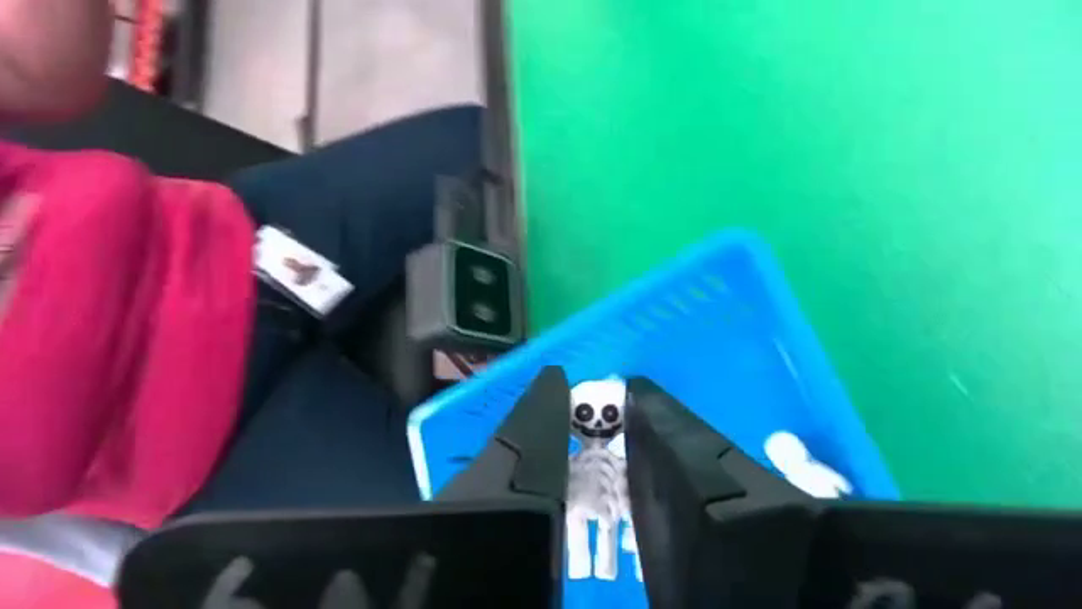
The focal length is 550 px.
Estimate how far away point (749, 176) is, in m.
0.23
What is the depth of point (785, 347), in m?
0.19
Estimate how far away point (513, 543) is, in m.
0.04
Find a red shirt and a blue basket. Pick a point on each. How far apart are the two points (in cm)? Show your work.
Red shirt: at (125, 323), depth ~ 46.1 cm
Blue basket: at (704, 329), depth ~ 20.6 cm
Gap across the image ~ 41.4 cm
Depth gap = 46.1 - 20.6 = 25.5 cm
Distance = sqrt(gap across the image**2 + depth gap**2) = sqrt(41.4**2 + 25.5**2) = 48.6 cm
